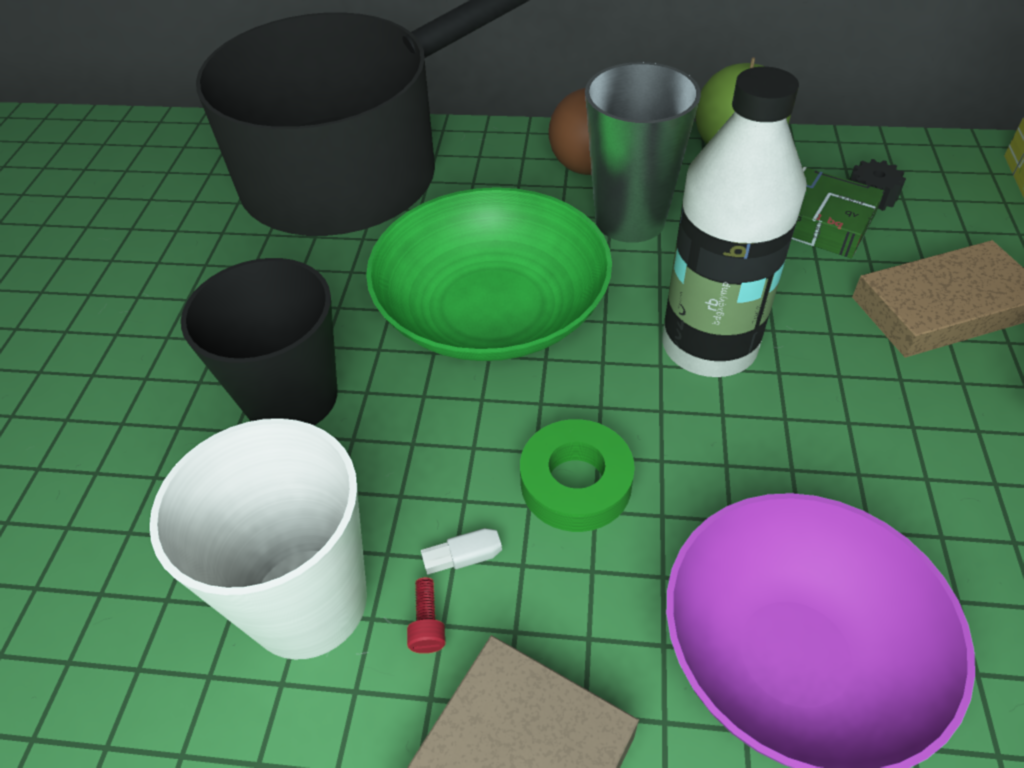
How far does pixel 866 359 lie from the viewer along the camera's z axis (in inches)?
20.53

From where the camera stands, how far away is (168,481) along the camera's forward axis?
357mm

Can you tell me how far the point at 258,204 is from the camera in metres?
0.617

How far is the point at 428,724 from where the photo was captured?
38.4cm

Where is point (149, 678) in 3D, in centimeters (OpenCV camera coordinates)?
(-18.2, 14.8, 40.4)

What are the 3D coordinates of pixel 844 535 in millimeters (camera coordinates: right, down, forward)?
(169, 77, 409)

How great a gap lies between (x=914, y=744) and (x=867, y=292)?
0.300 meters

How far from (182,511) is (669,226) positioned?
0.408m

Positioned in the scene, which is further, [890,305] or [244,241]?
[244,241]

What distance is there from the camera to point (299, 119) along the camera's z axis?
0.713 meters

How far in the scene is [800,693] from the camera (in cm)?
38.3

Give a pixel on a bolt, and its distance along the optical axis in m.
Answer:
(426, 624), 0.397 m

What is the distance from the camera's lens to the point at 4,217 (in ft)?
2.142

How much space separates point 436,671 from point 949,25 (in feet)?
2.877

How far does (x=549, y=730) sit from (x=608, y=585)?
0.093 m

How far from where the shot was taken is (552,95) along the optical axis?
98.8cm

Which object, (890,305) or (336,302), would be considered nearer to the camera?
(890,305)

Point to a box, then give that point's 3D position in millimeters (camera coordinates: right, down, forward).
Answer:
(835, 212), at (234, -124, 582)

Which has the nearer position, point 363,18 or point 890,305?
point 890,305
